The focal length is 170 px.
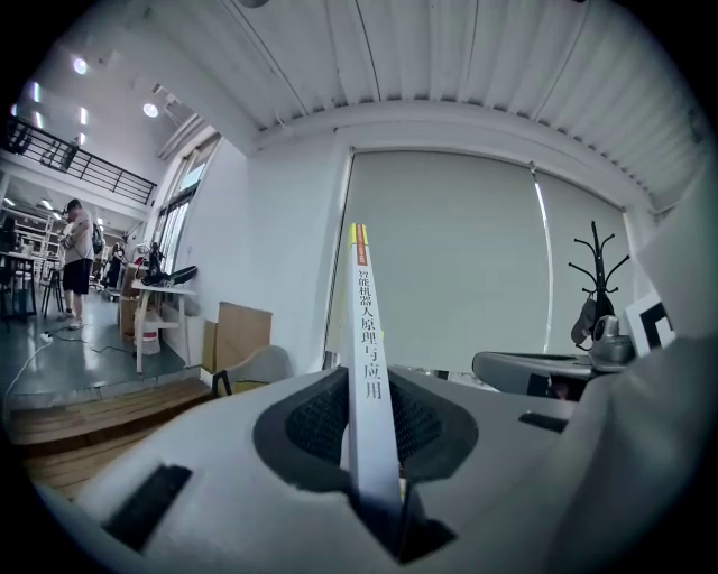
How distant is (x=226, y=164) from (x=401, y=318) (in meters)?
2.763

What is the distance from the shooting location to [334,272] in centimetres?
128.3

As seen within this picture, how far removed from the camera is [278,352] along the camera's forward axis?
1068 mm

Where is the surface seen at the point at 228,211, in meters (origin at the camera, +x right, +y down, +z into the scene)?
(-1.353, -0.776, 1.423)

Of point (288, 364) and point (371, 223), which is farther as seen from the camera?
point (371, 223)

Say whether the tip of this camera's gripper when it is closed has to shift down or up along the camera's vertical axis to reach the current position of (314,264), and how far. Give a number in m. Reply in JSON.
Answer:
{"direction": "up", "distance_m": 0.200}

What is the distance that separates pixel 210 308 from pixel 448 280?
2.092 m

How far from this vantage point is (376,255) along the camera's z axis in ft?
3.993

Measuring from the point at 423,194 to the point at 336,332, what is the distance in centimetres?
125.8

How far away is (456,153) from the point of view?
112.1 centimetres

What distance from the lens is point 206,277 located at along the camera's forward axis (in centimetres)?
139.5

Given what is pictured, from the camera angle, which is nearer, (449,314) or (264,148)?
(449,314)

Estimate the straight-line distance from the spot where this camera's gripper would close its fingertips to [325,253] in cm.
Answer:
112.2

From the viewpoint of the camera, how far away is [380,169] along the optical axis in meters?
1.275

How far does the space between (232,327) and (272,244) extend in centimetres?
76.7

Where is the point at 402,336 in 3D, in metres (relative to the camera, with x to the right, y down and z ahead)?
(0.304, 0.356, 1.117)

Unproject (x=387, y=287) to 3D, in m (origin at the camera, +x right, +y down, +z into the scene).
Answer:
(0.207, 0.015, 1.174)

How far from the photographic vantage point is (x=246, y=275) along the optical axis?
1258 mm

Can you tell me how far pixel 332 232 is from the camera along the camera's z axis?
48.20 inches

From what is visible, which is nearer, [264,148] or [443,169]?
[443,169]

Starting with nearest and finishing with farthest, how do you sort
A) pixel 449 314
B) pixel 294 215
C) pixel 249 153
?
pixel 449 314 → pixel 294 215 → pixel 249 153

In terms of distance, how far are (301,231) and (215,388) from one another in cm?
117.7

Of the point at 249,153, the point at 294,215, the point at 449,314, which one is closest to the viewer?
the point at 449,314

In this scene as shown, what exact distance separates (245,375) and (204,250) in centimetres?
144.9

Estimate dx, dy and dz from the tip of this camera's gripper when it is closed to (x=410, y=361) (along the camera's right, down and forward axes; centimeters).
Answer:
(35.2, 47.6, 97.7)

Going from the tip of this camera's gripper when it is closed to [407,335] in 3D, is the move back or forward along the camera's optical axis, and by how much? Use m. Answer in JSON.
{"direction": "forward", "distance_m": 0.997}

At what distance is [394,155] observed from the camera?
1.258 meters
